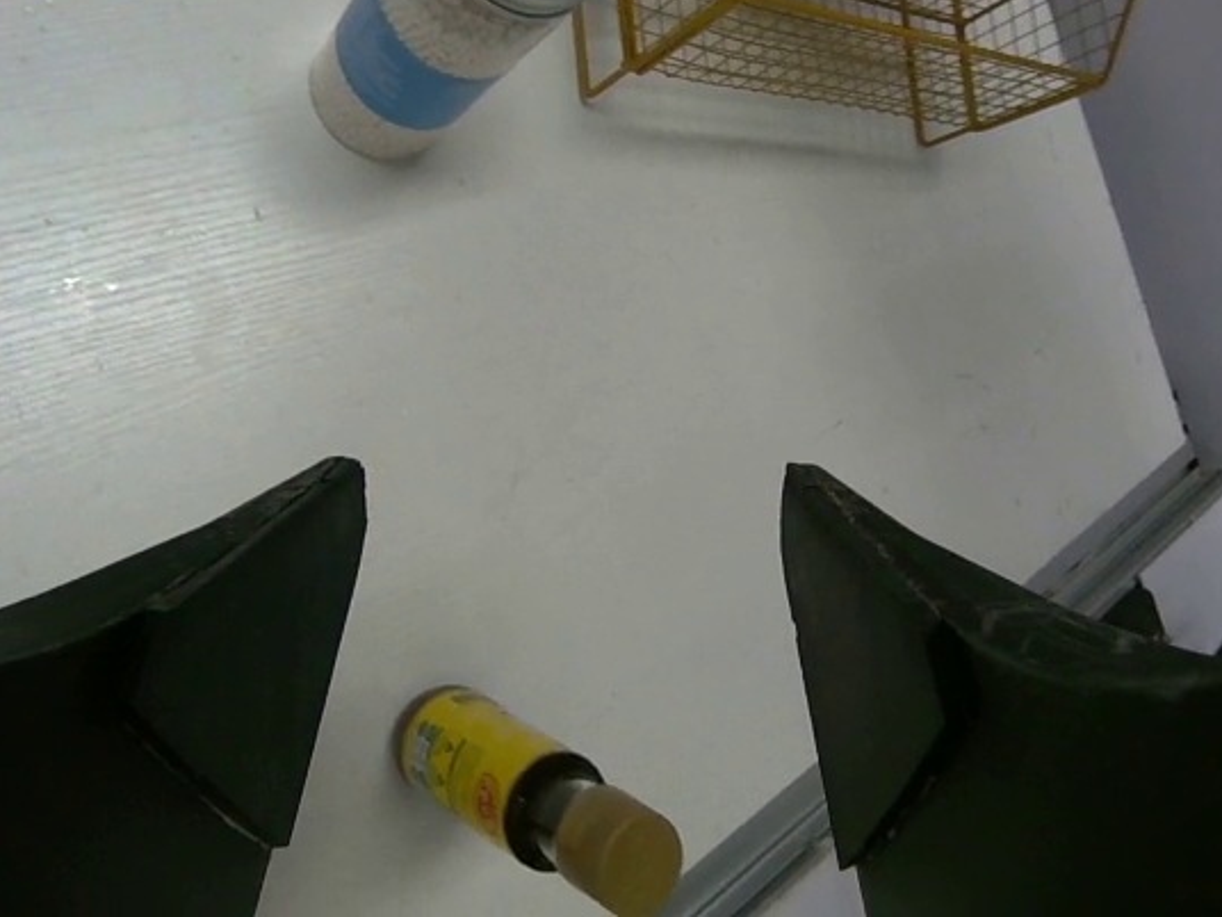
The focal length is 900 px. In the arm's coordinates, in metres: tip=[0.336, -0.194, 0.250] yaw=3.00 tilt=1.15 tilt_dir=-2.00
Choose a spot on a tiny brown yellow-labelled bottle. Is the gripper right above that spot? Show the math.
Tiny brown yellow-labelled bottle: at (534, 797)
Going straight down, the gripper lands at: (271, 514)
Offset right in the picture ≈ 0.063 m
Offset up in the picture ≈ -0.088 m
Picture right, in the arm's axes = (cos(yaw), sin(yaw)) = (cos(3.00), sin(3.00)) = (-0.990, 0.141)
Picture up, in the arm's axes = (-sin(yaw), cos(yaw)) = (-0.141, -0.990)
Move = offset right × picture right + offset up × picture up = 0.063 × (-0.990, 0.141) + (-0.088) × (-0.141, -0.990) = (-0.050, 0.096) m
New position = tip + move = (0.336, -0.194) + (-0.050, 0.096) = (0.286, -0.098) m
Length of the move = √((-0.050)² + 0.096²) = 0.108 m
Lined up (within 0.02 m)? 0.108 ≥ 0.02, so no
